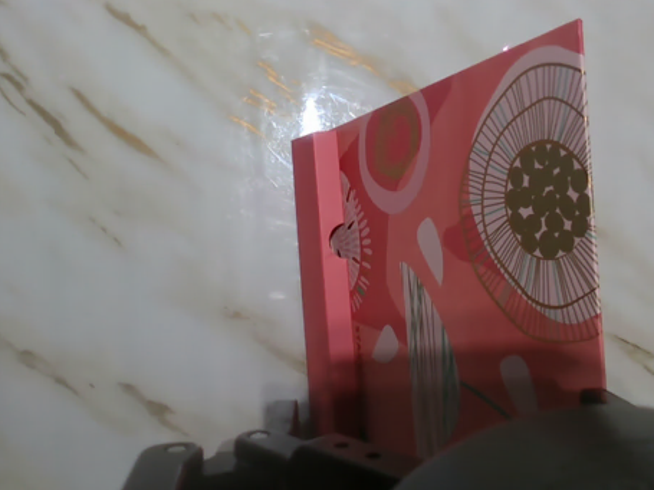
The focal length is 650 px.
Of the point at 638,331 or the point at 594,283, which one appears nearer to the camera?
the point at 594,283

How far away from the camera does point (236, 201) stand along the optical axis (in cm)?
42.7

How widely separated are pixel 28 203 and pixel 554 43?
0.339m

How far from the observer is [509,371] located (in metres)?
0.271

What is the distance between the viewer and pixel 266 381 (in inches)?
16.86

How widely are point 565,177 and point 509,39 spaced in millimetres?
222

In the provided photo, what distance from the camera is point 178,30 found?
0.424 m

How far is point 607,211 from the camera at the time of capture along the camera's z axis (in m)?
0.428

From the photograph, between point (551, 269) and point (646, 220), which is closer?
point (551, 269)

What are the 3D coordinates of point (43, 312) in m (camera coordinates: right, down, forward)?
(-0.186, 0.044, 0.427)

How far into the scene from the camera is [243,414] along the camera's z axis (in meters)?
0.428

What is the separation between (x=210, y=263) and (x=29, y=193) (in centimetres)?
12.7

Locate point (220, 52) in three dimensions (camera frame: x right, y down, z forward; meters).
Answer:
(-0.069, -0.125, 0.425)

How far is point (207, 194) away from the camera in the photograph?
0.427 m

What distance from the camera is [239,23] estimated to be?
0.425m

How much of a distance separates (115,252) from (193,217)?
5.6cm

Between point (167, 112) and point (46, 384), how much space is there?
195 mm

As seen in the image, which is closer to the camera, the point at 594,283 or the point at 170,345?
the point at 594,283

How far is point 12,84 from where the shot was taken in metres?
0.424

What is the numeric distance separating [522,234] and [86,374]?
304 millimetres

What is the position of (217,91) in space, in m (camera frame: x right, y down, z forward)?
(-0.071, -0.100, 0.425)
